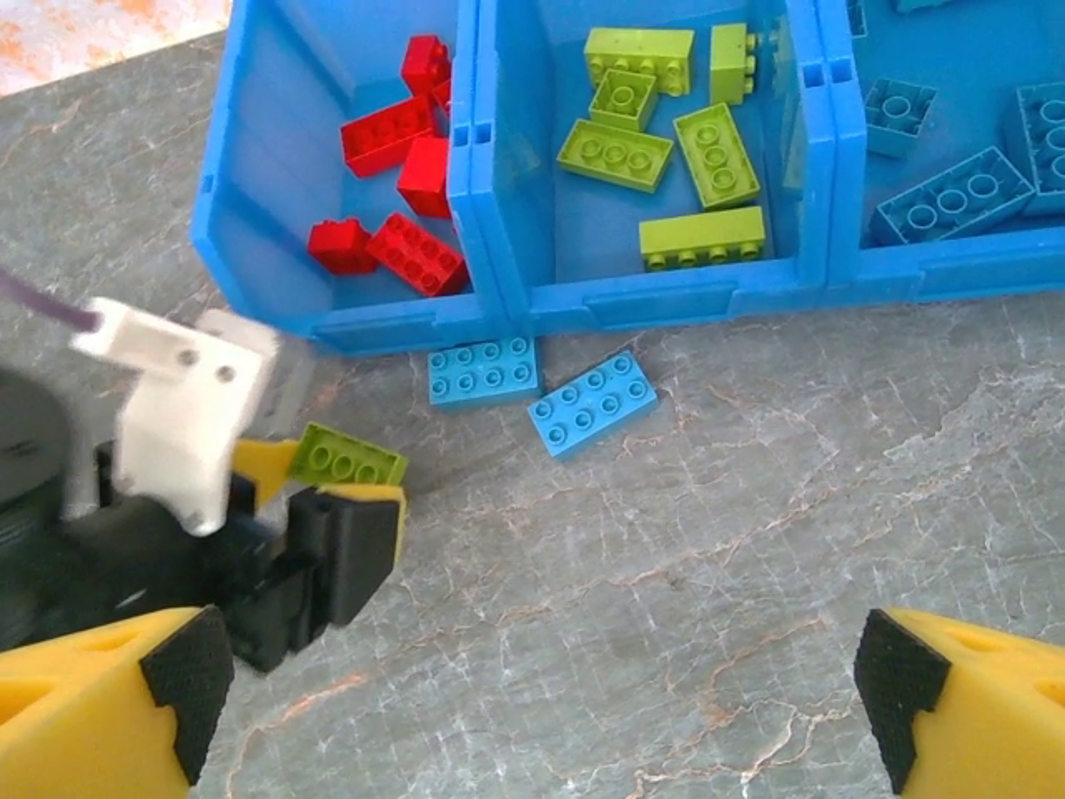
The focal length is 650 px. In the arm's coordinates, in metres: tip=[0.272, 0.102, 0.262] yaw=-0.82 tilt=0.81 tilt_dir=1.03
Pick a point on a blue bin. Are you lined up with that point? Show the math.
Blue bin: at (598, 297)
Spot straight below the gripper: (681, 617)
Offset right in the picture: about -0.026 m
Offset up in the picture: about 0.151 m
Picture right, in the arm's axes = (cos(yaw), sin(yaw)) = (cos(-0.82), sin(-0.82)) = (0.682, -0.731)
Picture up, in the arm's axes = (-sin(yaw), cos(yaw)) = (0.731, 0.682)
Move = offset right * picture right + offset up * picture up = -0.026 * (0.682, -0.731) + 0.151 * (0.731, 0.682) = (0.093, 0.122) m
Goal = tip + move = (0.272, 0.102) + (0.093, 0.122) = (0.365, 0.224) m
Distance to move = sqrt(0.093^2 + 0.122^2) = 0.153 m
Lined up (within 0.02 m)? 0.153 >= 0.02, so no
